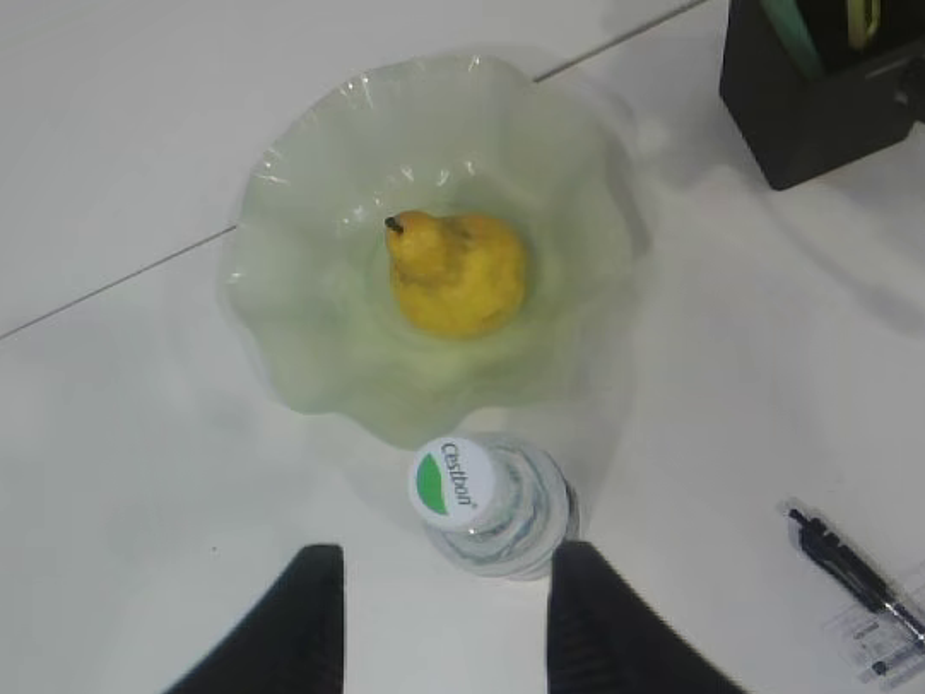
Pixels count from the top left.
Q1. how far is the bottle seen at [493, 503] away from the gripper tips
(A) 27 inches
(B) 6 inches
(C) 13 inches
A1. B

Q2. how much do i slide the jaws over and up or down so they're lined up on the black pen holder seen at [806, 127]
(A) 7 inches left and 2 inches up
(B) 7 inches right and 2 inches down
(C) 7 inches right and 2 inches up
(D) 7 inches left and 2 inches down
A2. C

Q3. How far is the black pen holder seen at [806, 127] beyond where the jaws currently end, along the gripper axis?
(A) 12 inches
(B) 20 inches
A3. A

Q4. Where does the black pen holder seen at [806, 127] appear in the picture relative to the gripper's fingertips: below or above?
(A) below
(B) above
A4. B

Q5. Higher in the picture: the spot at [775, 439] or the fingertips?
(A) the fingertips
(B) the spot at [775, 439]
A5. B

